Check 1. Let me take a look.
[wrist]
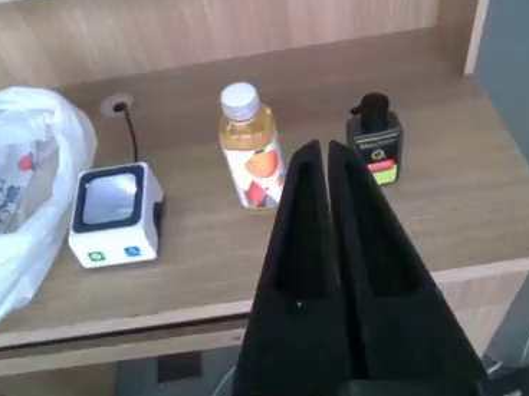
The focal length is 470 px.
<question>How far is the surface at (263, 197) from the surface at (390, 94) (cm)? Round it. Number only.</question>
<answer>28</answer>
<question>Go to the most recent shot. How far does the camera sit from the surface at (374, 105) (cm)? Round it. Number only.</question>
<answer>53</answer>
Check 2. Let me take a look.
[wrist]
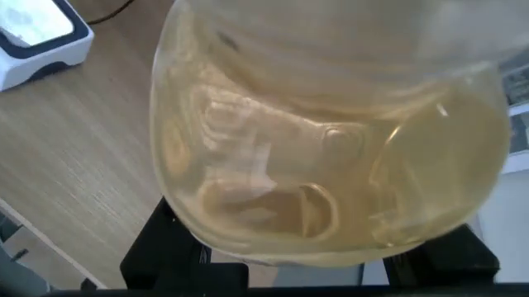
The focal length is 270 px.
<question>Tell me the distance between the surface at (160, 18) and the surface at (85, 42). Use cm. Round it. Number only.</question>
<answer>17</answer>
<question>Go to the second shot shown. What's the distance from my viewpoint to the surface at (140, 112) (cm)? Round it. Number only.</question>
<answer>39</answer>
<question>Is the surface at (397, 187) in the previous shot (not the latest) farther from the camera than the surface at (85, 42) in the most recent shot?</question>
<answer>Yes</answer>
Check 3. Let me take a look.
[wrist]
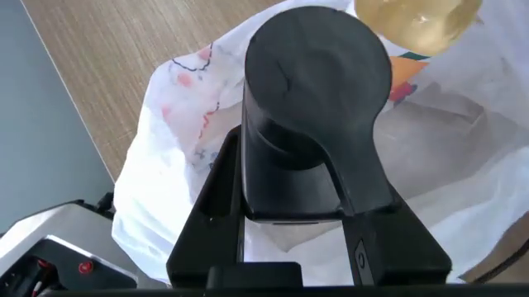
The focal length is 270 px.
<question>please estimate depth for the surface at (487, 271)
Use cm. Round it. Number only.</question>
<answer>22</answer>
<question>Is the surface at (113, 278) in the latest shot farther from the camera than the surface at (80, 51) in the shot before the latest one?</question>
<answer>Yes</answer>
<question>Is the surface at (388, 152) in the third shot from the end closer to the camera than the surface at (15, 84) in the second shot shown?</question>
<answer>No</answer>
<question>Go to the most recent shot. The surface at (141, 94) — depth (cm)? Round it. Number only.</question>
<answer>22</answer>
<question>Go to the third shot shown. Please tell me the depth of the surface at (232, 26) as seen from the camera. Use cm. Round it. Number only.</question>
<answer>24</answer>
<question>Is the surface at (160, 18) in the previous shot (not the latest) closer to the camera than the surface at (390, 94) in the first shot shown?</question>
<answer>Yes</answer>
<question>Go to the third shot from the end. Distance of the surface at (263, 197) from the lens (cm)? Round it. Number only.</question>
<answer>57</answer>
